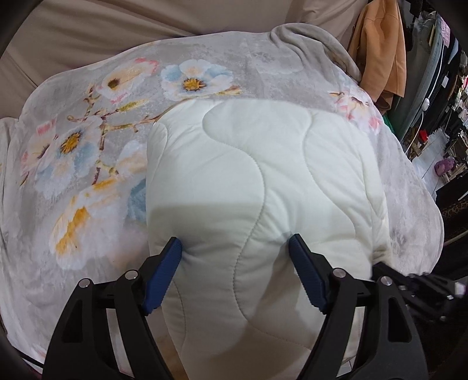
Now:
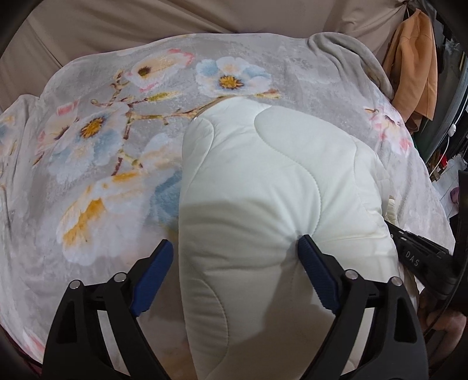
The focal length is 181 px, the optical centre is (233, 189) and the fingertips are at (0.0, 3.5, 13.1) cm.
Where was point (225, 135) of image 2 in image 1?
[176, 136]
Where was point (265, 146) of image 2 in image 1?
[211, 139]
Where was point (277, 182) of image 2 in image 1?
[219, 174]
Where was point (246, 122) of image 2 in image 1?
[195, 121]
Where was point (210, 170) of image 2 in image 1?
[163, 171]
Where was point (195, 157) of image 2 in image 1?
[153, 161]
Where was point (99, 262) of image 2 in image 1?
[89, 264]
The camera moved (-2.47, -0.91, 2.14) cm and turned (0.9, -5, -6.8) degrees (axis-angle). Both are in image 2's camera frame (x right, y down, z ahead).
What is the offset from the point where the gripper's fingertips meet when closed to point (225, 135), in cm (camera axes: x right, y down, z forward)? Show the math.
Match in image 1: (176, 136)
Lens distortion: too large to triangulate
Depth ≈ 14.5 cm
Right of the camera ≈ -0.7 cm
Down from the camera ≈ -4.6 cm
From the fingertips = (right, down, depth) − fingertips = (-0.7, -4.6, 14.5) − (0.0, 3.5, 13.1) = (-0.7, -8.1, 1.4) cm
Between the fingers? no
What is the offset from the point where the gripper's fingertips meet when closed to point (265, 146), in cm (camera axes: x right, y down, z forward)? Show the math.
Match in image 1: (211, 139)
Lens distortion: small
Without the rotation = (211, 139) rotated by (-0.9, 5, 6.8) degrees = (233, 141)
Parallax in x = 233 − 265 = -32 px
Pixels from centre = 233 − 233 = 0 px
Depth = (focal length × move right − pixels from centre × move ahead) ÷ parallax = (181 × (-2.47) − 0 × 2.14) ÷ (-32) = (-447.07 − 0) ÷ (-32) = -447.07 ÷ (-32) = 14.0 cm
Right of the camera ≈ 2.6 cm
Down from the camera ≈ -3.5 cm
From the fingertips = (right, down, depth) − fingertips = (2.6, -3.5, 14.0) − (0.0, 3.5, 13.1) = (2.6, -7.0, 0.9) cm
Between the fingers? no
